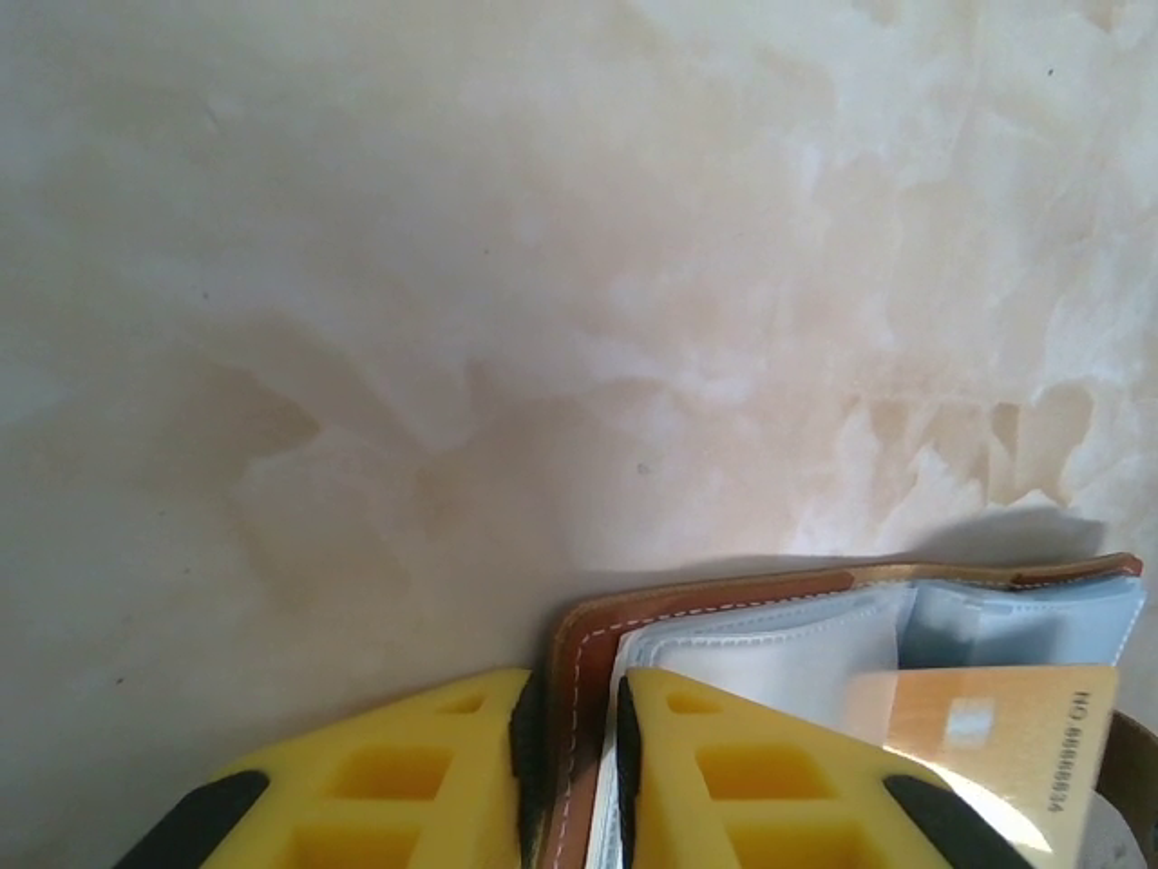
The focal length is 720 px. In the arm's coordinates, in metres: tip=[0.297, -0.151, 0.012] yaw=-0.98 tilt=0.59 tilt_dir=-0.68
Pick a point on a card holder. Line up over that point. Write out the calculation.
Card holder: at (724, 607)
Where the gripper would land: (573, 700)
Offset right in the picture: about 0.023 m
Offset up in the picture: about 0.009 m
Picture right, in the arm's axes = (cos(yaw), sin(yaw)) = (cos(-0.98), sin(-0.98)) = (0.557, -0.830)
Picture up, in the arm's axes = (-sin(yaw), cos(yaw)) = (0.830, 0.557)
Move = offset right * picture right + offset up * picture up = 0.023 * (0.557, -0.830) + 0.009 * (0.830, 0.557) = (0.020, -0.014) m
Goal = tip + move = (0.297, -0.151) + (0.020, -0.014) = (0.317, -0.165) m
Length of the move = sqrt(0.020^2 + (-0.014)^2) = 0.024 m
Lined up already (within 0.02 m)? 0.024 >= 0.02, so no
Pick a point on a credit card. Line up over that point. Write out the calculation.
Credit card: at (996, 725)
Where the gripper would land: (573, 700)
Offset right in the picture: about 0.077 m
Offset up in the picture: about -0.024 m
Picture right, in the arm's axes = (cos(yaw), sin(yaw)) = (cos(-0.98), sin(-0.98)) = (0.557, -0.830)
Picture up, in the arm's axes = (-sin(yaw), cos(yaw)) = (0.830, 0.557)
Move = offset right * picture right + offset up * picture up = 0.077 * (0.557, -0.830) + (-0.024) * (0.830, 0.557) = (0.023, -0.077) m
Goal = tip + move = (0.297, -0.151) + (0.023, -0.077) = (0.320, -0.228) m
Length of the move = sqrt(0.023^2 + (-0.077)^2) = 0.080 m
Lined up already (within 0.02 m)? 0.080 >= 0.02, so no
